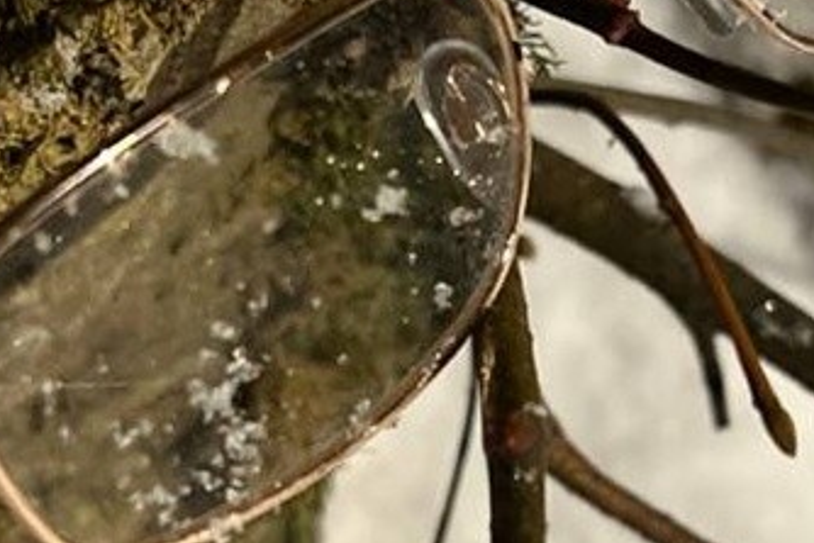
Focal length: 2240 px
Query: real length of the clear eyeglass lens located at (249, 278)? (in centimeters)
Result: 4.8cm
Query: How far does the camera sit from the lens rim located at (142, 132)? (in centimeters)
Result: 15.1cm
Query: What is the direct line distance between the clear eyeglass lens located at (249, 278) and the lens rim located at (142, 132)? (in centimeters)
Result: 1.9cm
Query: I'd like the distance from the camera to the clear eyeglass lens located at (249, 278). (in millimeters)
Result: 166mm
